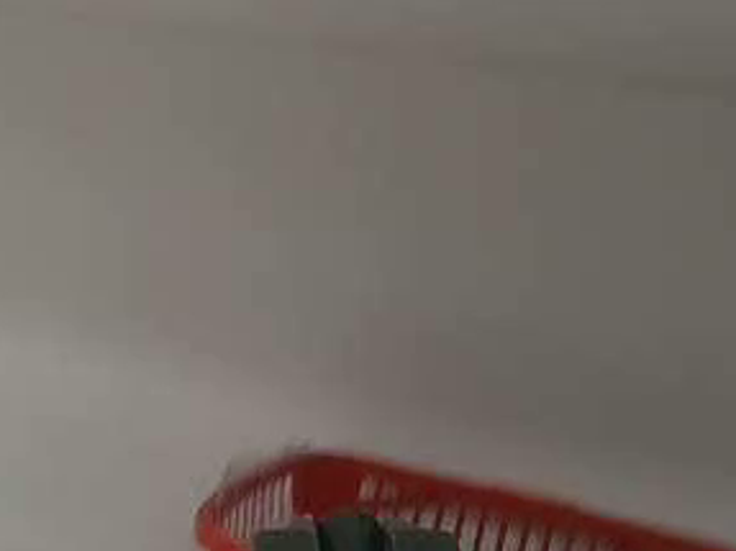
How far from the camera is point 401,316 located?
1.761ft

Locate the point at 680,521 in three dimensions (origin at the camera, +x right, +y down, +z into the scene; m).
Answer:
(0.155, 0.123, 0.504)

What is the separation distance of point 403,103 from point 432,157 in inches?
1.27

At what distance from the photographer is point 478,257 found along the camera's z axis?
1.725 ft

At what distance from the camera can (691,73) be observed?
45.2 cm

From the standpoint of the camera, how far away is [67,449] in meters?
0.587

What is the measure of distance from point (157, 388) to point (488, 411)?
189 millimetres

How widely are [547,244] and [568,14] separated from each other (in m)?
0.160

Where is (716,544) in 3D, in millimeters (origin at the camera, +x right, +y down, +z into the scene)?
(168, 131, 492)

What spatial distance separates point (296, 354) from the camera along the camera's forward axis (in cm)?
55.2

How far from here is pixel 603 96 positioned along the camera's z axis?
1.668 feet

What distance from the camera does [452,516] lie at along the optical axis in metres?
0.515

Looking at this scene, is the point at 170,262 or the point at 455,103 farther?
the point at 170,262

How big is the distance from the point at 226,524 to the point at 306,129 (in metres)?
0.226

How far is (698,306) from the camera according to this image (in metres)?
0.500

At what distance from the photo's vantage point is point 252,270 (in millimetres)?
557

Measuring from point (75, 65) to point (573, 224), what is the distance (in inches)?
11.68

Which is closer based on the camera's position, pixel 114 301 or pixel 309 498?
pixel 309 498

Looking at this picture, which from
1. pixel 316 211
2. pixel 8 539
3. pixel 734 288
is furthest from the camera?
pixel 8 539

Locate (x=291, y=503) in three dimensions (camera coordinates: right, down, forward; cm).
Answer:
(-3.9, 11.4, 49.7)

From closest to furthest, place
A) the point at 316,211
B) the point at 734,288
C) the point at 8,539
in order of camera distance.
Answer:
the point at 734,288 → the point at 316,211 → the point at 8,539

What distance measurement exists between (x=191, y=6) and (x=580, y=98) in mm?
198

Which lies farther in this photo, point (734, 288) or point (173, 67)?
point (173, 67)
